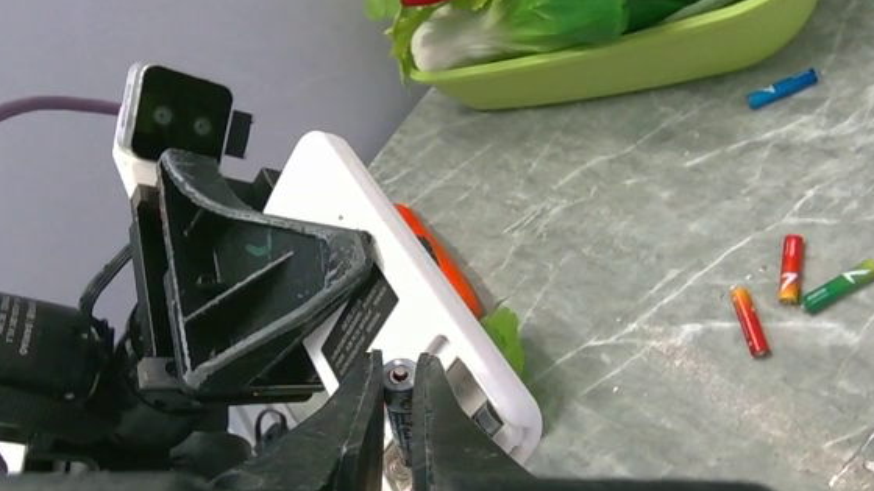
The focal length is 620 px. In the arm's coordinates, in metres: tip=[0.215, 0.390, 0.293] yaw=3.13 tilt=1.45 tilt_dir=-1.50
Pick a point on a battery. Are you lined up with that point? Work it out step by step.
Battery: at (400, 370)
Spot straight below the gripper: (405, 371)
Offset right in the image ≈ -0.003 m
Offset up in the image ≈ 0.002 m
Image right, in the arm's axes = (cos(yaw), sin(yaw)) = (cos(3.13), sin(3.13)) = (-1.000, 0.012)
Image up, in the arm's axes = (-sin(yaw), cos(yaw)) = (-0.012, -1.000)
Move = offset right × image right + offset up × image up = -0.003 × (-1.000, 0.012) + 0.002 × (-0.012, -1.000) = (0.003, -0.002) m
Target = tip + move = (0.215, 0.390) + (0.003, -0.002) = (0.218, 0.388) m
Distance to move = √(0.003² + (-0.002)²) = 0.004 m
Lined up (within 0.02 m)? 0.004 < 0.02, so yes
